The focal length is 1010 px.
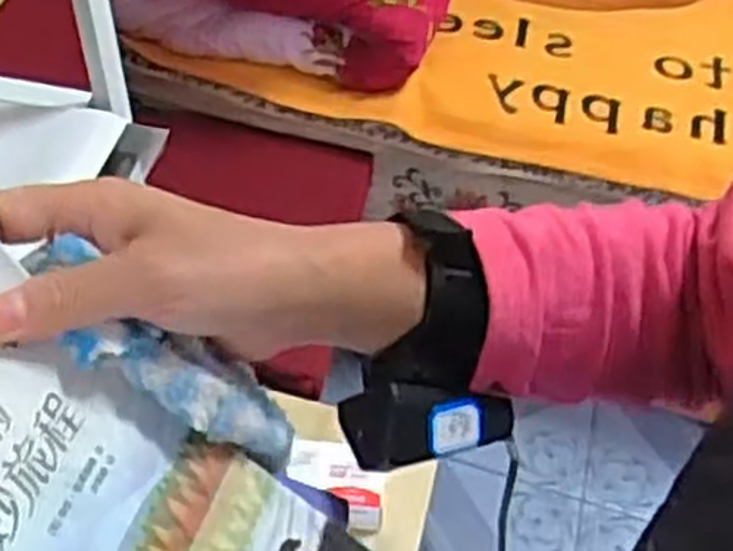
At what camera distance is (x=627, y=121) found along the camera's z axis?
1.401 m

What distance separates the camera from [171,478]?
0.358 meters

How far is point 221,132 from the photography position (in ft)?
4.712

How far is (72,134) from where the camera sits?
2.645 ft

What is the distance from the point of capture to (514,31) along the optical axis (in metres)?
1.483

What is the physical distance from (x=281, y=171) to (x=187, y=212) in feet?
3.637

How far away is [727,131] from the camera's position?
4.541ft

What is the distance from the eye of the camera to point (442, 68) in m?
1.397

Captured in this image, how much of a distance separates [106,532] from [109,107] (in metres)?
0.557

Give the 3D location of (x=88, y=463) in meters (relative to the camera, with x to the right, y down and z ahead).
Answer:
(-0.093, 0.062, 0.341)

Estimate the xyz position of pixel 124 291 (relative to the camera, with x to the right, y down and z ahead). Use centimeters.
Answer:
(-8.1, 0.5, 33.7)

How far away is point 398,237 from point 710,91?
116.1 cm

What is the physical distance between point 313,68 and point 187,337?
1.078 m

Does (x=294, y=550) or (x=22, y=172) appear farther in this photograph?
(x=22, y=172)

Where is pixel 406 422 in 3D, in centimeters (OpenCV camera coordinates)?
(1.4, 5.5, 40.6)

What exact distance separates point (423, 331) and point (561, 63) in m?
1.117

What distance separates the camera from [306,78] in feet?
4.589

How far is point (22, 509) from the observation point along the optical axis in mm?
321

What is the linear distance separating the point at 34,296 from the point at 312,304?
0.100 metres
